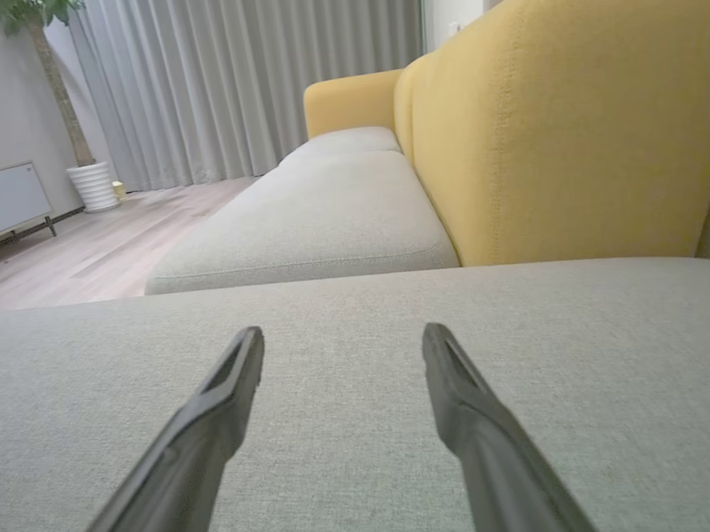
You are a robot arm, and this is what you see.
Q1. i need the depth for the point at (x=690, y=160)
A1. I'd say 0.510 m.

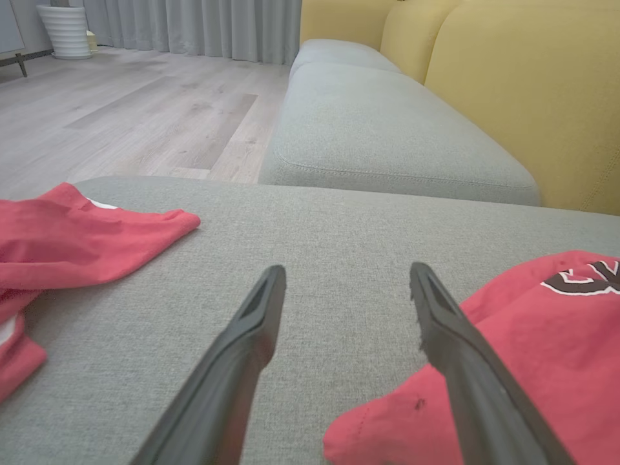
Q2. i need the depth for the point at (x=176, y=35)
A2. I'd say 3.334 m.

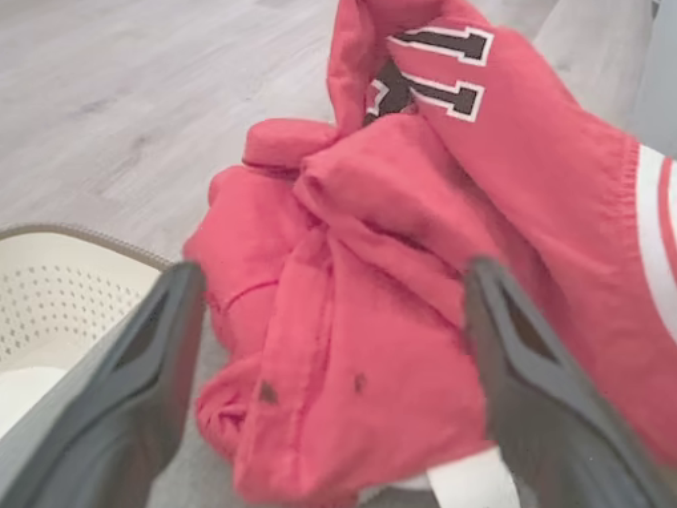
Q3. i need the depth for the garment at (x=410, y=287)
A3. I'd say 0.212 m.

